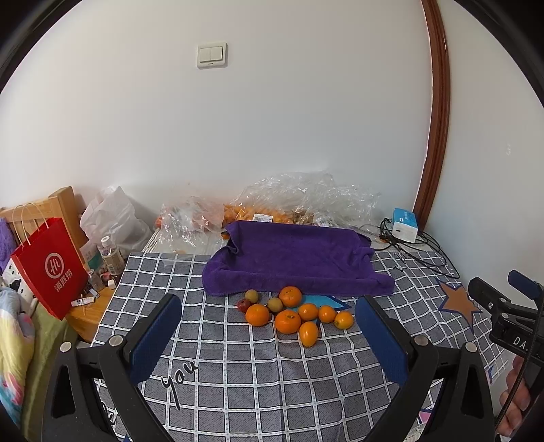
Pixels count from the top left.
What's the camera's distance to the fruit at <289, 311>? Measure in mm.
About 324 millimetres.

Can I get the width of the fruit at <289, 311>? Measure in mm.
I'd say 44 millimetres.

